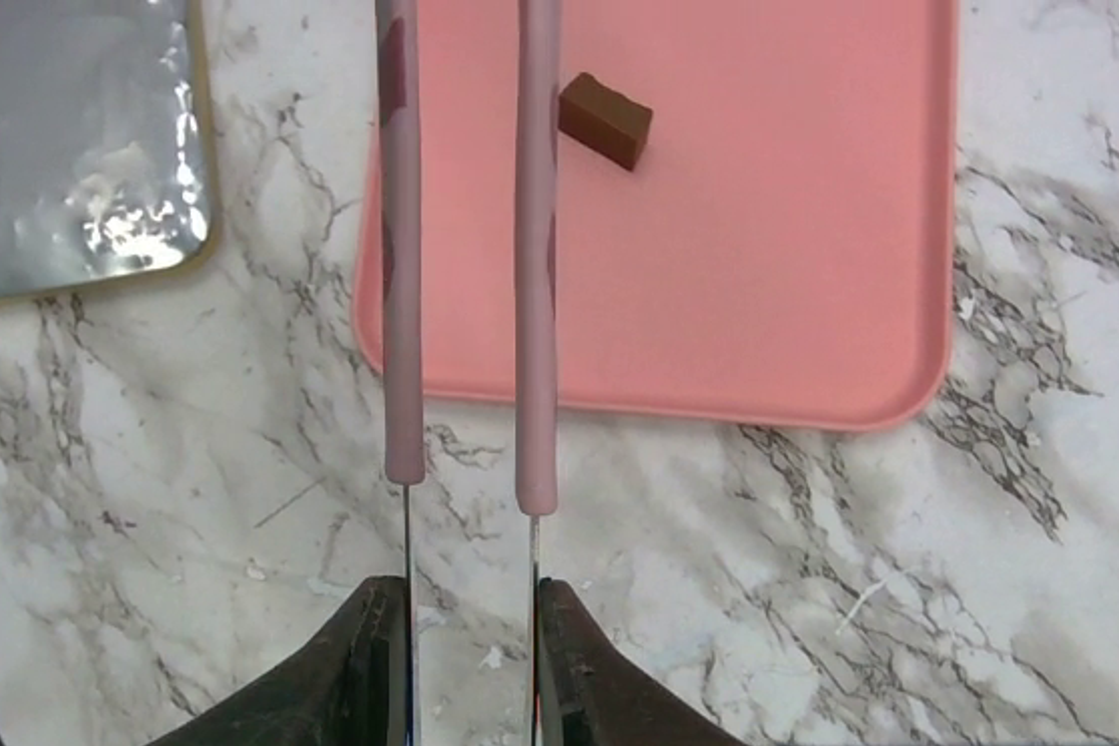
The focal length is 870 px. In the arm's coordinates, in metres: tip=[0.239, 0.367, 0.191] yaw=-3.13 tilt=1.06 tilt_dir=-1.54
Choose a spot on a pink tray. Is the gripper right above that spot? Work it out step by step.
Pink tray: at (757, 255)
Where the gripper would land: (508, 624)
Error right in the picture ≈ 0.097 m
Error up in the picture ≈ 0.139 m
Picture right, in the arm's axes = (cos(yaw), sin(yaw)) = (cos(-3.13), sin(-3.13)) = (-1.000, -0.012)
Picture up, in the arm's axes = (-sin(yaw), cos(yaw)) = (0.012, -1.000)
Move = error right × picture right + error up × picture up = 0.097 × (-1.000, -0.012) + 0.139 × (0.012, -1.000) = (-0.095, -0.140) m
Goal = tip + move = (0.239, 0.367) + (-0.095, -0.140) = (0.144, 0.227) m
Distance to move = √((-0.095)² + (-0.140)²) = 0.169 m
Lined up (within 0.02 m)? 0.169 ≥ 0.02, so no
